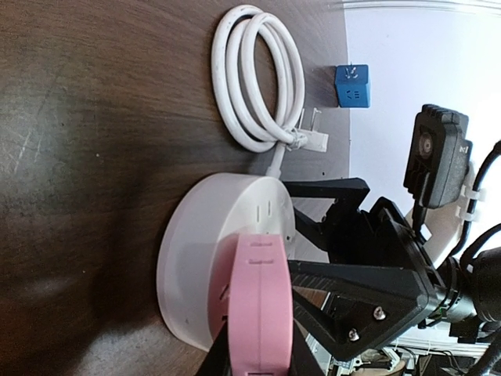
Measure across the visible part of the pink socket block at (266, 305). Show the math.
Physical size ≈ 1.6 cm
Edge pixels: (228, 305), (292, 305)
Apparent size = 292 - 228 = 64 px
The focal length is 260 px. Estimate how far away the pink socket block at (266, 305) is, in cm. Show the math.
Distance = focal length * physical size / apparent size = 260 * 1.6 / 64 = 6.5 cm
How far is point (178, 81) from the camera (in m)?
0.108
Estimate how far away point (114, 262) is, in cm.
8.7
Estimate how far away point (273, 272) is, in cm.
7.2
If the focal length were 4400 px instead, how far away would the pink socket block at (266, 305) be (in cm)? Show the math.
Distance = focal length * physical size / apparent size = 4400 * 1.6 / 64 = 110.0 cm
